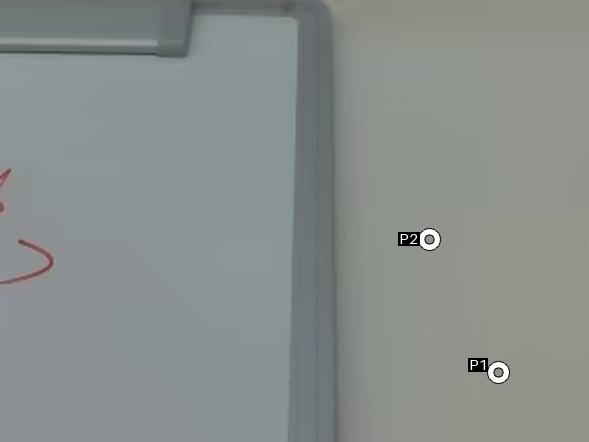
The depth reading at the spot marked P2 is 46 centimetres.
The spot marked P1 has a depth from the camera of 42 centimetres.
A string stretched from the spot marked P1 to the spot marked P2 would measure 7 centimetres.
